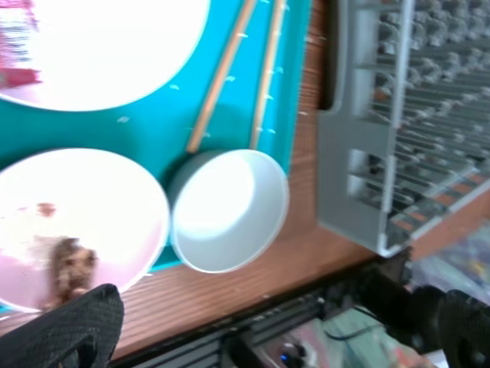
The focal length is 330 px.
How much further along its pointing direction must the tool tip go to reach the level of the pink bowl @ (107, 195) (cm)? 15.8 cm in the pointing direction.
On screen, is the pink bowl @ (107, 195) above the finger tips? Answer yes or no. Yes.
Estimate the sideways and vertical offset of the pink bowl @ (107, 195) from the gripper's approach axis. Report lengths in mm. Go 137 mm to the left and 50 mm down.
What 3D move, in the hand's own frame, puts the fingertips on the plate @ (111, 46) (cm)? In the end effector's own frame, reaching the plate @ (111, 46) takes a move of 12.0 cm to the left, 5.8 cm up and 18.2 cm forward.
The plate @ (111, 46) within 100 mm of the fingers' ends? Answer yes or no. No
